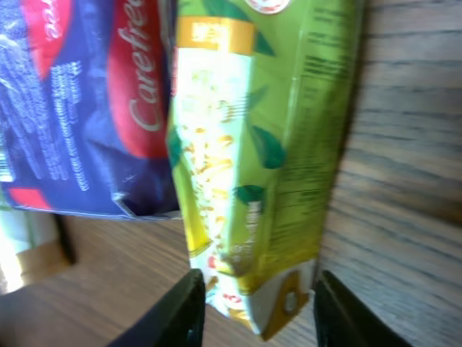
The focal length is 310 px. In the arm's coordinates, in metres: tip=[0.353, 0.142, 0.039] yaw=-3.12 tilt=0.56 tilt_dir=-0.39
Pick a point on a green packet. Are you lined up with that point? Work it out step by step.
Green packet: at (264, 58)
Going straight down, the gripper lands at: (276, 268)
Gap right in the image ~ -0.001 m
Gap up in the image ~ 0.066 m
Image right, in the arm's axes = (cos(yaw), sin(yaw)) = (cos(-3.12), sin(-3.12)) = (-1.000, -0.022)
Image up, in the arm's axes = (-sin(yaw), cos(yaw)) = (0.022, -1.000)
Move = gap right * image right + gap up * image up = -0.001 * (-1.000, -0.022) + 0.066 * (0.022, -1.000) = (0.002, -0.066) m
New position = tip + move = (0.353, 0.142) + (0.002, -0.066) = (0.355, 0.076) m
Distance to move = sqrt(0.002**2 + (-0.066)**2) = 0.066 m
Lined up (within 0.02 m)? 0.066 >= 0.02, so no
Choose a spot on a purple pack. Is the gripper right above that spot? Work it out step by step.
Purple pack: at (69, 59)
Going straight down, the gripper lands at: (276, 268)
Gap right in the image ~ -0.076 m
Gap up in the image ~ 0.071 m
Image right, in the arm's axes = (cos(yaw), sin(yaw)) = (cos(-3.12), sin(-3.12)) = (-1.000, -0.022)
Image up, in the arm's axes = (-sin(yaw), cos(yaw)) = (0.022, -1.000)
Move = gap right * image right + gap up * image up = -0.076 * (-1.000, -0.022) + 0.071 * (0.022, -1.000) = (0.078, -0.069) m
New position = tip + move = (0.353, 0.142) + (0.078, -0.069) = (0.431, 0.073) m
Distance to move = sqrt(0.078**2 + (-0.069)**2) = 0.104 m
Lined up (within 0.02 m)? 0.104 >= 0.02, so no
